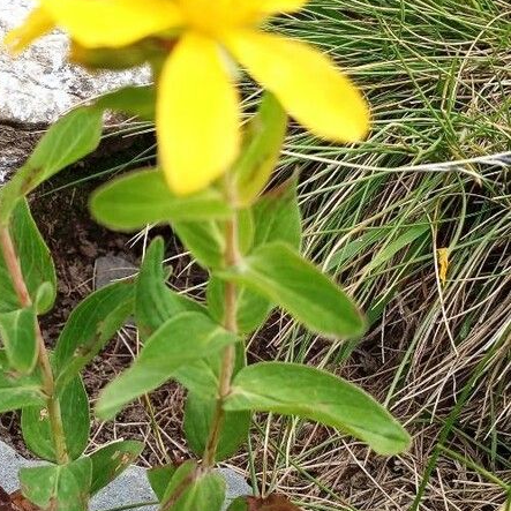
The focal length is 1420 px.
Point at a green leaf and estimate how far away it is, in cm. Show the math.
Pixel: (317, 401)
Edges: (237, 376), (407, 434)
Size in pixels = √((407 - 237)² + (434 - 376)²) = 180 px
Real size ≈ 3.0 cm
Distance = focal length · real size / size in pixels = 1420 · 3.0 / 180 = 23.7 cm
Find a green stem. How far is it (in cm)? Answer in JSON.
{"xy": [225, 367], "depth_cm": 23.8}
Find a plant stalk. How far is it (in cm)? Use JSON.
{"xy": [43, 357], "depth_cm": 25.3}
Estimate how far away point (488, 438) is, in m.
0.351
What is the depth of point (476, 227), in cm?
36.9
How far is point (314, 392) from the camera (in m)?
0.238
